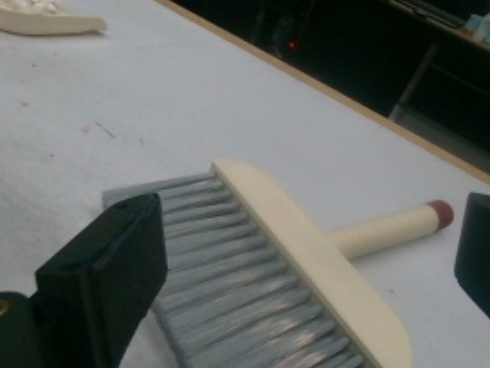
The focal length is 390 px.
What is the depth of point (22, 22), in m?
0.326
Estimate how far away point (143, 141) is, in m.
0.272
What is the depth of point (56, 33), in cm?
35.3
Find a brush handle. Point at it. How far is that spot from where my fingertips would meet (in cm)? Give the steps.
Where the fingertips would meet: pixel (311, 226), depth ~ 11.2 cm
Brush handle: pixel (386, 231), depth ~ 25.7 cm
Forward = object depth - fingertip depth = 25.7 - 11.2 = 14.5 cm
Right of the fingertips ~ 6.1 cm
Down from the fingertips ~ 1.2 cm
Total distance = sqrt(forward**2 + right**2 + down**2) = sqrt(14.5**2 + 6.1**2 + 1.2**2) = 15.8 cm
